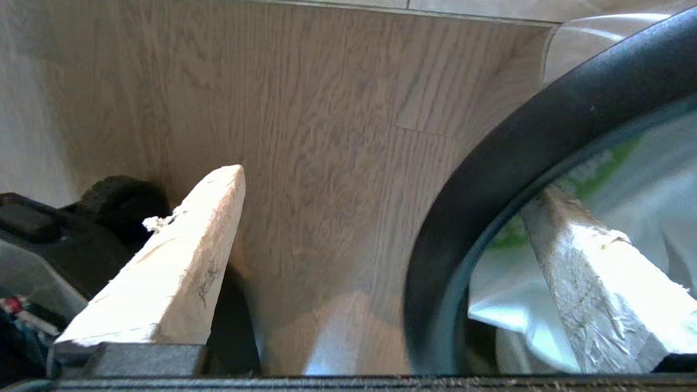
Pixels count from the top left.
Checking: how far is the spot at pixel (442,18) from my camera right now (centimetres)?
About 40.4 centimetres.
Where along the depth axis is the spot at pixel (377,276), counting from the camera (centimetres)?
56.1 centimetres or so.
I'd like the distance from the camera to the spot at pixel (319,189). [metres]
Approximately 0.548 metres.
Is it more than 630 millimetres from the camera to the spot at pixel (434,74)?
no
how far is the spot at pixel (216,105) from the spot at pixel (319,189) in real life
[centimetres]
Approximately 21.8 centimetres.
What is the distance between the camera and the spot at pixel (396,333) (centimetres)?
I'd estimate 58.4 centimetres.
